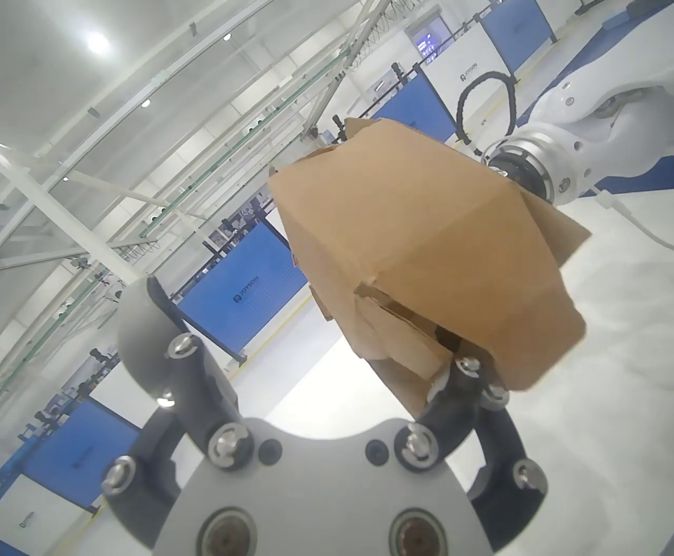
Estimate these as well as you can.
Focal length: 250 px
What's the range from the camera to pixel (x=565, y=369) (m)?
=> ~0.282 metres
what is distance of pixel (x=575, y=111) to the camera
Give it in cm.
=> ~18.4 centimetres
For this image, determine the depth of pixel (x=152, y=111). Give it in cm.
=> ~411.0 centimetres
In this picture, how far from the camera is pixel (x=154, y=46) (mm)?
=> ~3203 millimetres
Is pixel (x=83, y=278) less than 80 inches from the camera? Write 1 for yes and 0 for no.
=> 0
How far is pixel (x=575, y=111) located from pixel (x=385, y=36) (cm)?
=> ~675.8 centimetres
